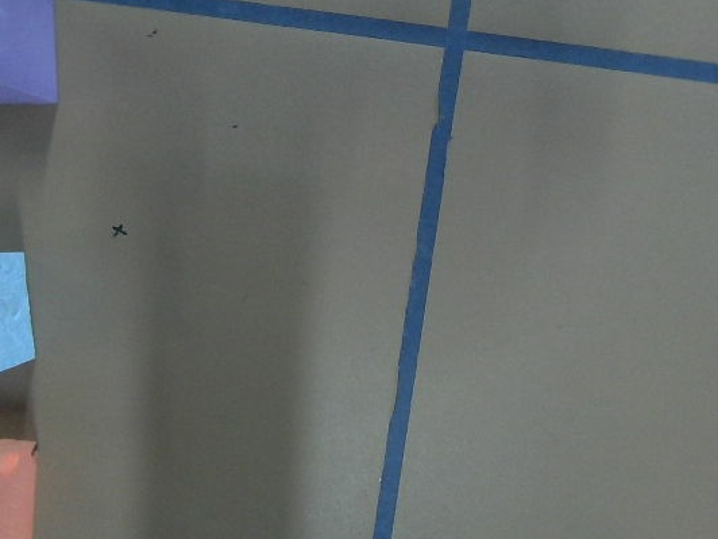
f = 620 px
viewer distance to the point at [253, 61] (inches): 13.0
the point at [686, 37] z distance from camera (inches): 12.7
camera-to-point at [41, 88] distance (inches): 12.7
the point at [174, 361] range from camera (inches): 13.6
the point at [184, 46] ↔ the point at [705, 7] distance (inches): 10.8
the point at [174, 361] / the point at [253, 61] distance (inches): 6.6
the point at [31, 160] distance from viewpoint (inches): 13.4
